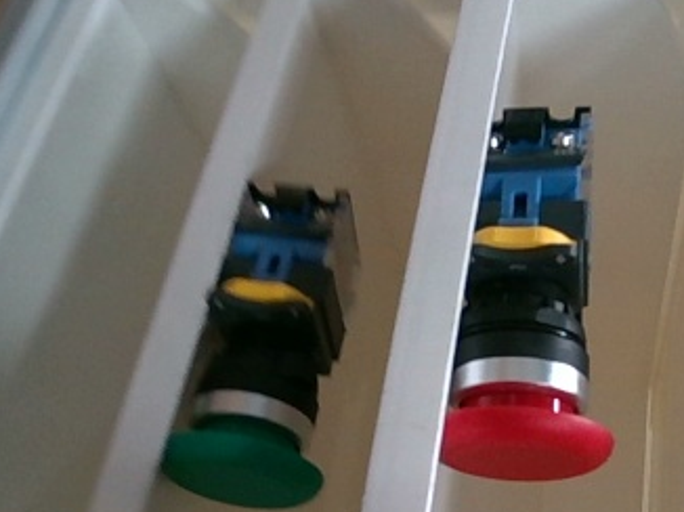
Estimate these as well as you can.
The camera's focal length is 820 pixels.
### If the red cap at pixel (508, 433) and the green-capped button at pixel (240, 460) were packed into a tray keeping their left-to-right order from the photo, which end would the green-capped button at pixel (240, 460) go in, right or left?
Left.

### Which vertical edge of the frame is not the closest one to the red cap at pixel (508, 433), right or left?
Left.

